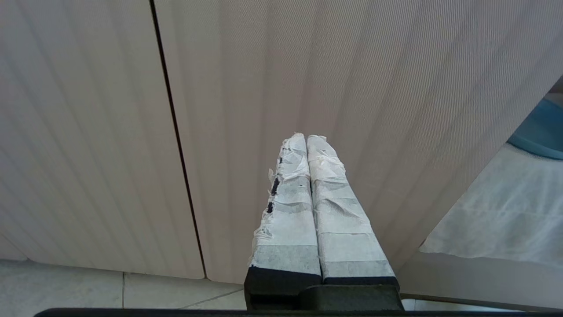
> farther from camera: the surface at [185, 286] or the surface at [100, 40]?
surface at [185, 286]
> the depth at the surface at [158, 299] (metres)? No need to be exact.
0.69
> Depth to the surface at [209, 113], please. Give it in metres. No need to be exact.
0.35
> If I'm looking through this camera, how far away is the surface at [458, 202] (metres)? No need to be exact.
0.46
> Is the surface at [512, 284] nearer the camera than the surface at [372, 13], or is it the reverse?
surface at [372, 13]
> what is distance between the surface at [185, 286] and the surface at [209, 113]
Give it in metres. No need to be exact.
0.54
